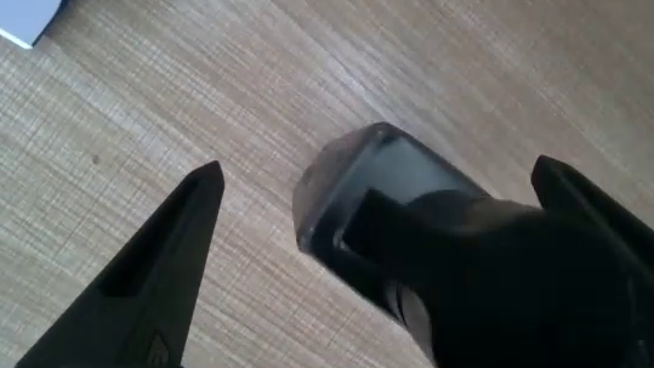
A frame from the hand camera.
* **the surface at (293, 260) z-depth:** 17.5 cm
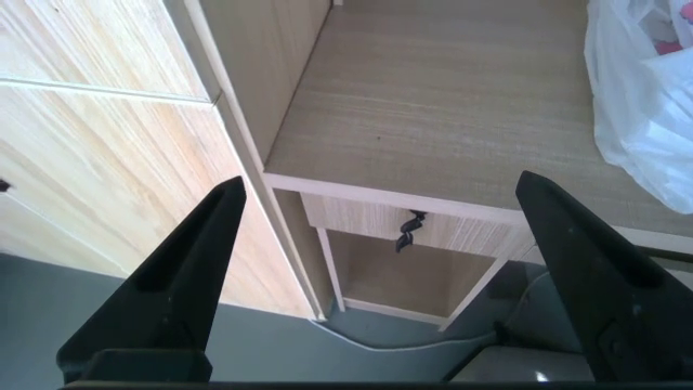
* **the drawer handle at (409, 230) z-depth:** 37.1 cm
